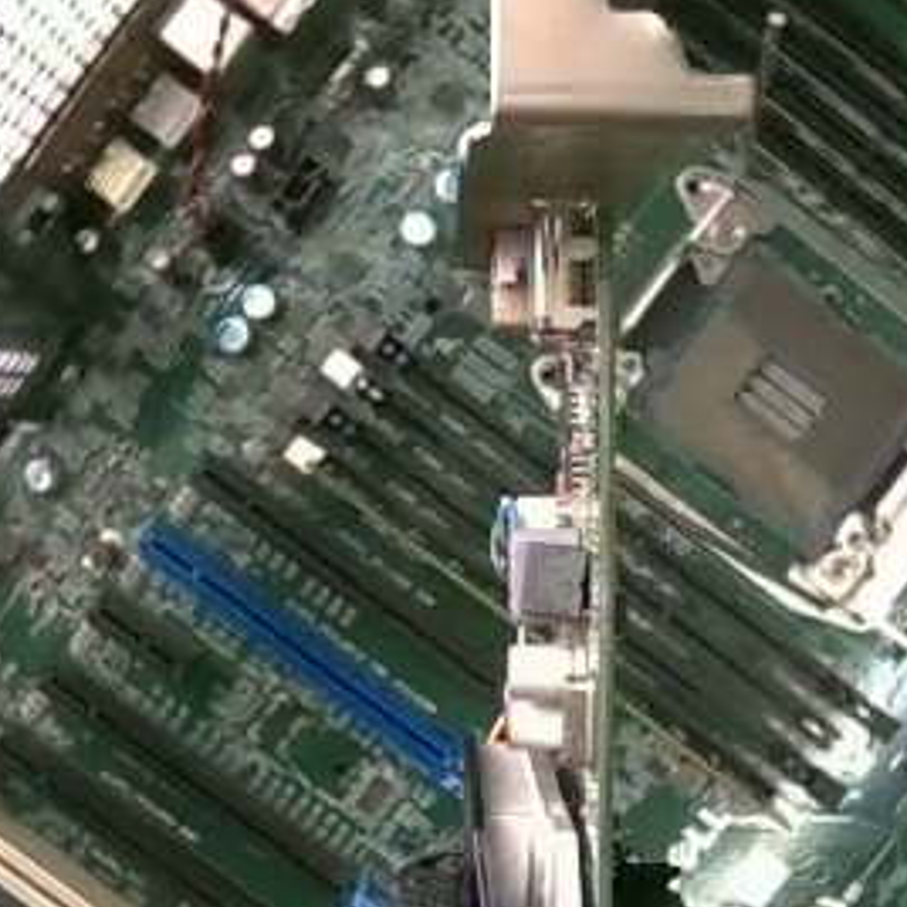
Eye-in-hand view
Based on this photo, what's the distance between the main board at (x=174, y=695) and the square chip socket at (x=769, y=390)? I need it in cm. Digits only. 16.0
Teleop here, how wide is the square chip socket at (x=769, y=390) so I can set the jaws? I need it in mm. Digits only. 48
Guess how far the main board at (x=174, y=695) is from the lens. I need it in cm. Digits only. 32.0
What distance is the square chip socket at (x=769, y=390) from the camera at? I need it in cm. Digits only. 31.6
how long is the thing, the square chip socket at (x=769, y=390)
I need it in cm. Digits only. 6.9
